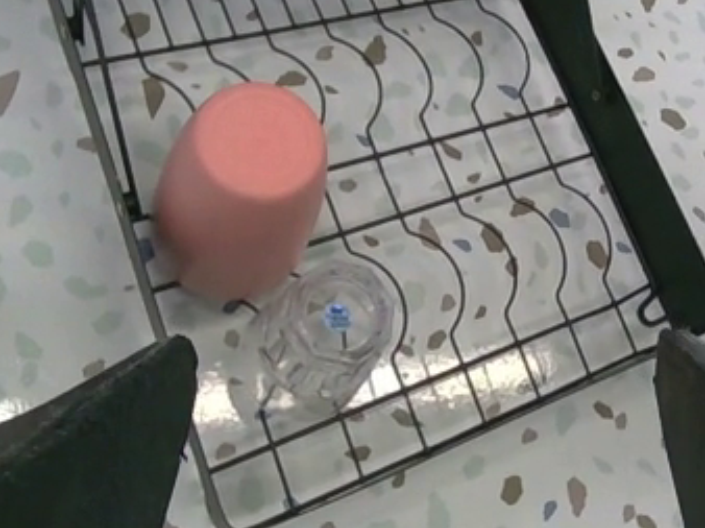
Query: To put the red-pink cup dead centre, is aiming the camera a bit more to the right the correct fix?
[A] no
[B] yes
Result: [A]
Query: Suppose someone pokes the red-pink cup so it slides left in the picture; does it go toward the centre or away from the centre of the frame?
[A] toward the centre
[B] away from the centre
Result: [B]
